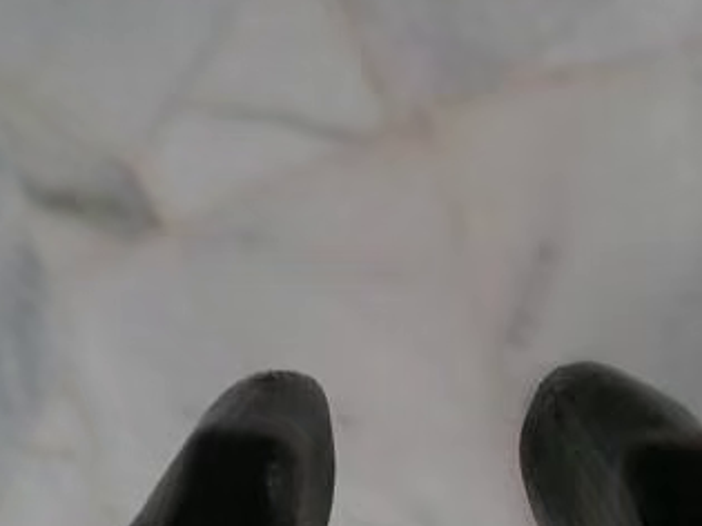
<question>distance camera the point at <553, 90></question>
<answer>0.69m</answer>
<question>how far away is the point at <480, 322> from the camera in this shot</question>
<answer>0.68m</answer>
<question>How far from the camera would you say the marble floor located at <317, 143> is?</question>
<answer>0.72m</answer>
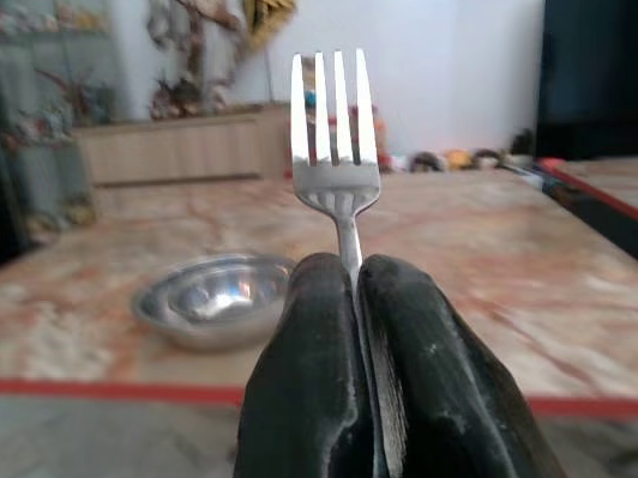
<question>distance camera the fork located at <336, 180></question>
<answer>0.13m</answer>
<question>how far away is the point at <181, 330> from the camera in this shot</question>
<answer>0.40m</answer>
<question>How far from the camera would you say the point at <94, 352> is?</question>
<answer>0.45m</answer>
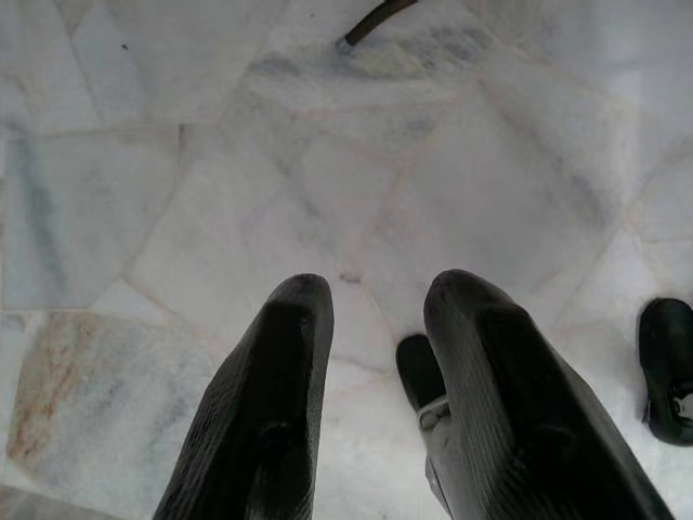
<question>distance camera the floor located at <433, 163></question>
<answer>0.68m</answer>
<question>how far away is the point at <282, 43> from the camera in this shot</question>
<answer>0.74m</answer>
<question>How far from the camera would you say the point at <423, 101> is?</question>
<answer>0.69m</answer>
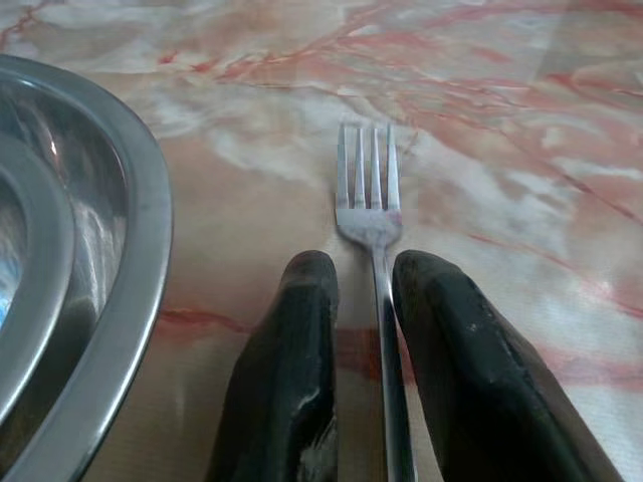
<question>distance camera the point at <596, 96></question>
<answer>0.22m</answer>
<question>how far away is the fork handle located at <387, 332> from the camera in this shot</question>
<answer>0.11m</answer>
<question>How far from the camera would you say the point at <422, 76> is?</question>
<answer>0.22m</answer>
